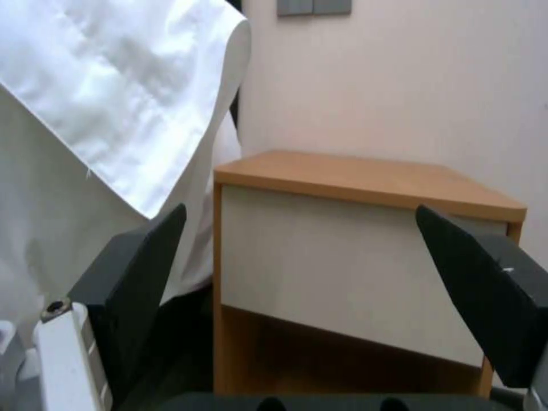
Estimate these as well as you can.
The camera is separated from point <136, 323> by 8.5 centimetres.
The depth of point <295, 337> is 75.7 centimetres.
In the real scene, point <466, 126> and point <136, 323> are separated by 70.3 centimetres, point to point.
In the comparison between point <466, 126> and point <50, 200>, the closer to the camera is point <50, 200>.
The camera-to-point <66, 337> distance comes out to 6.4 centimetres.
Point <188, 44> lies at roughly 18.9 centimetres from the camera.
